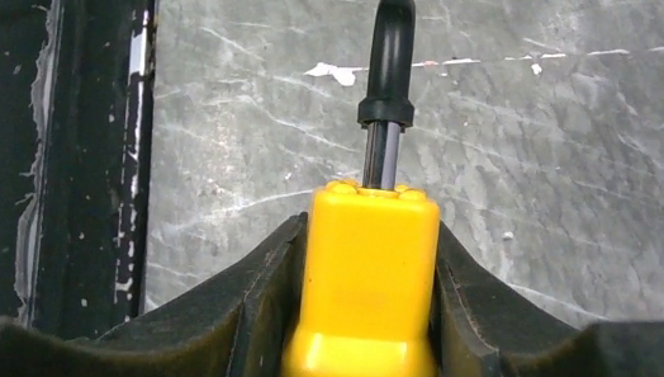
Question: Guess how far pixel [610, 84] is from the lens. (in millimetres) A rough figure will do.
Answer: About 339 mm.

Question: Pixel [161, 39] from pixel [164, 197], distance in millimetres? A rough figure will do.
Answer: About 111 mm.

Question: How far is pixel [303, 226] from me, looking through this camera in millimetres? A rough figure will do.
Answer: About 140 mm.

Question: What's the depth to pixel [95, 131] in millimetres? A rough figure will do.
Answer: About 377 mm.

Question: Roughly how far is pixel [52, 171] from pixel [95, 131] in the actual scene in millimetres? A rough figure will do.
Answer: About 37 mm.

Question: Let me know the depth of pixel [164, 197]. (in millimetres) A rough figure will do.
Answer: About 363 mm.

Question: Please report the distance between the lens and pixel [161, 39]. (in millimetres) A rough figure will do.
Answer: About 387 mm.

